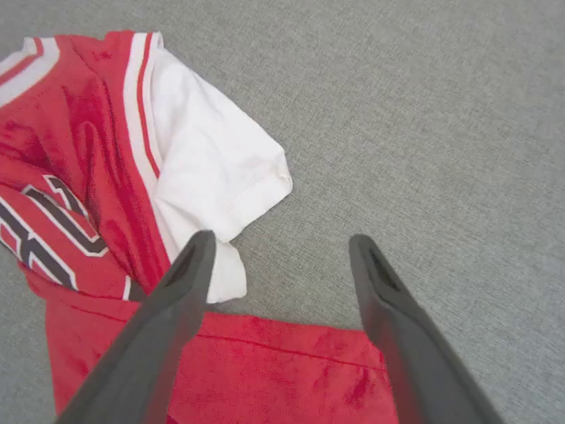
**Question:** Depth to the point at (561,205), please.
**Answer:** Approximately 20.0 cm.

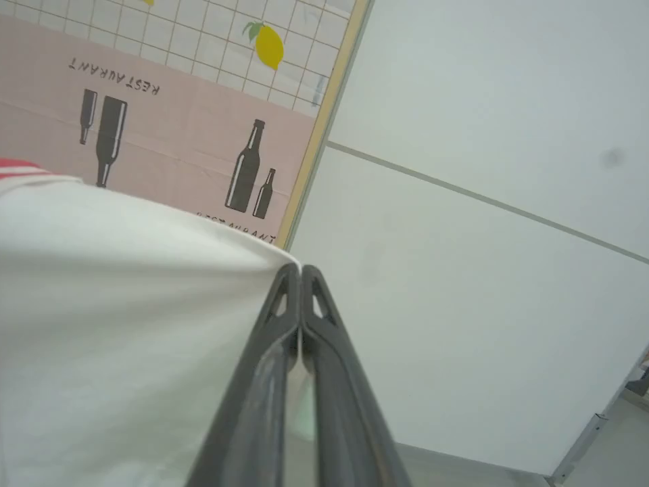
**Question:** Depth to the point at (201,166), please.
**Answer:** Approximately 63.5 cm.

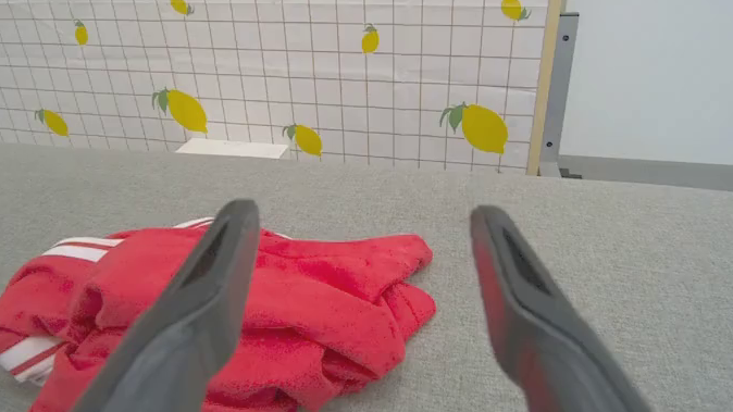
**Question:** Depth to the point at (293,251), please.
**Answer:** Approximately 30.1 cm.

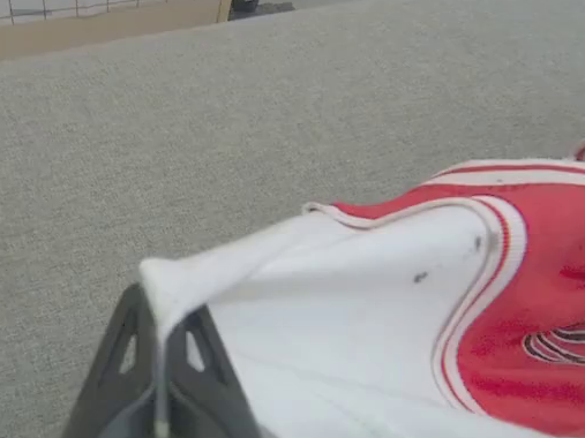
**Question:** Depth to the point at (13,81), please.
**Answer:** Approximately 31.4 cm.

